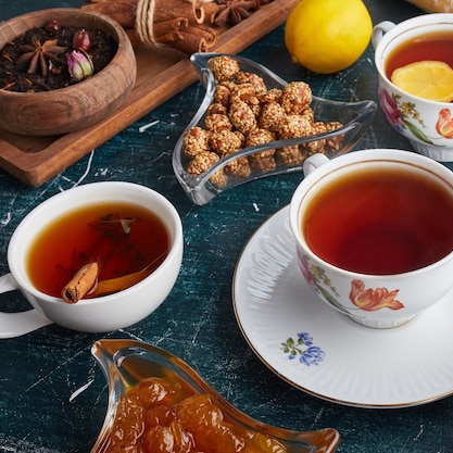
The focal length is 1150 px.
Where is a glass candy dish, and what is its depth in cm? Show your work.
Pixel: (321, 109)
Edge pixels: (173, 152), (375, 107)
Size in pixels = √((375 − 173)² + (152 − 107)²) = 207 px
True size ≈ 12.5 cm
Depth = focal length × true size ÷ size in pixels = 1150 × 12.5 ÷ 207 = 69.4 cm
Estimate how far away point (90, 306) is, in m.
0.55
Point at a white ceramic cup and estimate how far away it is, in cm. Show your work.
Pixel: (403, 284)
Edge pixels: (336, 158), (416, 314)
Size in pixels = √((416 − 336)² + (314 − 158)²) = 175 px
True size ≈ 8.4 cm
Depth = focal length × true size ÷ size in pixels = 1150 × 8.4 ÷ 175 = 55.2 cm
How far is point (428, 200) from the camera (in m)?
0.58
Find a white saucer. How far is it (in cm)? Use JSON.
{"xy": [366, 349], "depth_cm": 56.7}
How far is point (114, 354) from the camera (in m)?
0.54
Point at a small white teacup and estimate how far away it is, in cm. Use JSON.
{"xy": [381, 234], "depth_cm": 58.2}
